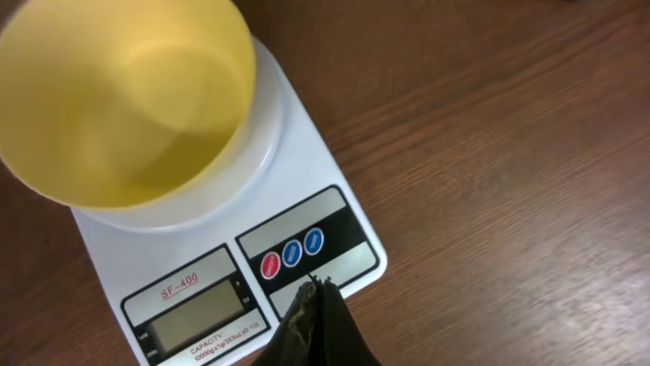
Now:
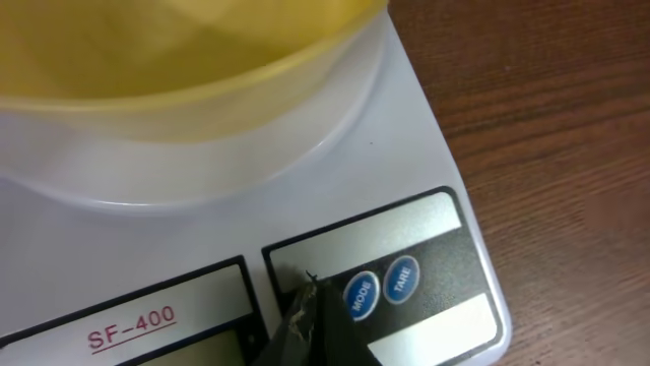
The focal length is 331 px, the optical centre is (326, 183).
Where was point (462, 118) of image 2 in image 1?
[356, 132]
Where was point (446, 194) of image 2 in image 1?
[334, 189]
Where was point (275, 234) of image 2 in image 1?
[240, 228]
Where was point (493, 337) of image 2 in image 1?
[374, 264]
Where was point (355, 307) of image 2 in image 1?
[289, 259]
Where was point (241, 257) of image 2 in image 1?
[225, 243]
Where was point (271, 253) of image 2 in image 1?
[240, 239]
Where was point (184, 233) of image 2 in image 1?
[194, 236]
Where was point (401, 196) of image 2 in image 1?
[307, 195]
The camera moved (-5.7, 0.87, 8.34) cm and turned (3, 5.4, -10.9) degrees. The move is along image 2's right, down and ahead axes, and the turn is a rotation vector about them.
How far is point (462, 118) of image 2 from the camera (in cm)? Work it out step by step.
Match in image 1: (356, 132)
Lens distortion: small
Corrected for the turn = (356, 132) rotated by (-3, -5.4, 10.9) degrees = (332, 153)
Parallax in x = 332 - 462 = -130 px
Pixels from centre = 332 - 326 = 6 px
Depth = (focal length · move right - pixels from centre · move ahead) / parallax = (331 · (-5.7) - 6 · 8.34) / (-130) = (-1886.7 - 50.04) / (-130) = -1936.74 / (-130) = 14.9 cm
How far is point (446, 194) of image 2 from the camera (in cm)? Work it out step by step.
Match in image 1: (334, 189)
Lens distortion: small
Corrected for the turn = (334, 189) rotated by (-3, -5.4, 10.9) degrees = (300, 205)
Parallax in x = 300 - 446 = -146 px
Pixels from centre = 300 - 326 = -26 px
Depth = (focal length · move right - pixels from centre · move ahead) / parallax = (331 · (-5.7) - (-26) · 8.34) / (-146) = (-1886.7 - (-216.84)) / (-146) = -1669.86 / (-146) = 11.4 cm
